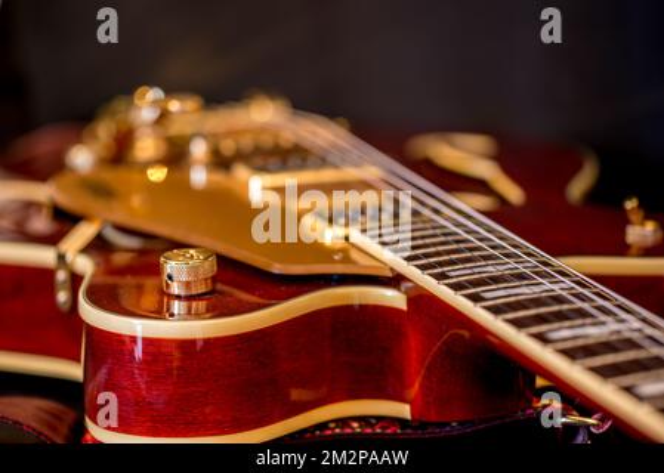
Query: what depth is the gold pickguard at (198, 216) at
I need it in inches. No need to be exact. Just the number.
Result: 21
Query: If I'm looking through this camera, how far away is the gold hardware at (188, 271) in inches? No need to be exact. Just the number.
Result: 18
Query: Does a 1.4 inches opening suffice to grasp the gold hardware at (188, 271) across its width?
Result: Yes.
